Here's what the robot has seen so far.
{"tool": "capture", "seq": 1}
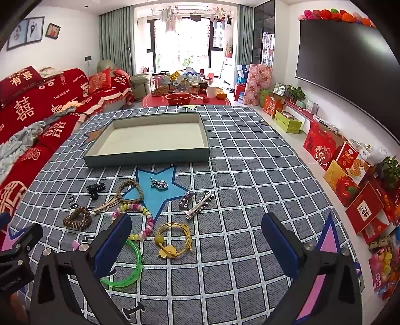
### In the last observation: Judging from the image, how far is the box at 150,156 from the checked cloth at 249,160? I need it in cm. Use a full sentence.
The straight-line distance between the box at 150,156 and the checked cloth at 249,160 is 21.9 centimeters.

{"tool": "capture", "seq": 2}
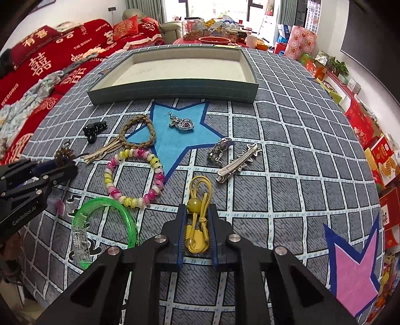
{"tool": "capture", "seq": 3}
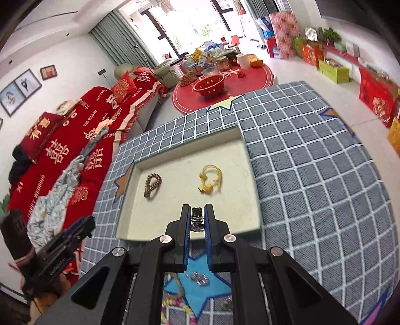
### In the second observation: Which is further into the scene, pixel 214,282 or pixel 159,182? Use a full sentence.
Of the pair pixel 214,282 and pixel 159,182, the one farther out is pixel 159,182.

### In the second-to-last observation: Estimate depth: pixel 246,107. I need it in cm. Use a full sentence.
The distance from the camera to pixel 246,107 comes out to 20.3 centimeters.

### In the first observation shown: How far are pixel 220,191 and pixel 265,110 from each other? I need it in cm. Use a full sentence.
The Euclidean distance from pixel 220,191 to pixel 265,110 measures 246.3 centimeters.

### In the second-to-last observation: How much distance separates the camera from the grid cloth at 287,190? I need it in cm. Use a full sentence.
The grid cloth at 287,190 appears at a camera distance of 13.7 centimeters.

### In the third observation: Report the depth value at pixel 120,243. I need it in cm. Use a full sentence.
Relative to the camera, pixel 120,243 sits at a depth of 30.6 centimeters.

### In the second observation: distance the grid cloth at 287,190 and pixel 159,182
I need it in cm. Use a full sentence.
The vector from the grid cloth at 287,190 to pixel 159,182 has a length of 12.8 centimeters.

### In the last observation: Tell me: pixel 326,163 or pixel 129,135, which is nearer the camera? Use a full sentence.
Comparing pixel 326,163 with pixel 129,135, the nearer to the camera is pixel 326,163.

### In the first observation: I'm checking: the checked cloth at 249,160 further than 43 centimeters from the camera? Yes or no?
No

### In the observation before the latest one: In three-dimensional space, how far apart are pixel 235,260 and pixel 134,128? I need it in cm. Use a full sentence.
Measured in 3D, the distance from pixel 235,260 to pixel 134,128 is 18.9 centimeters.

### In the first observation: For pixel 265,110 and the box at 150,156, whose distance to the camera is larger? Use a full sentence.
Of the two, pixel 265,110 and the box at 150,156, the farther is pixel 265,110.

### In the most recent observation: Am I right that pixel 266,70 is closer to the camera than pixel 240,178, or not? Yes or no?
No

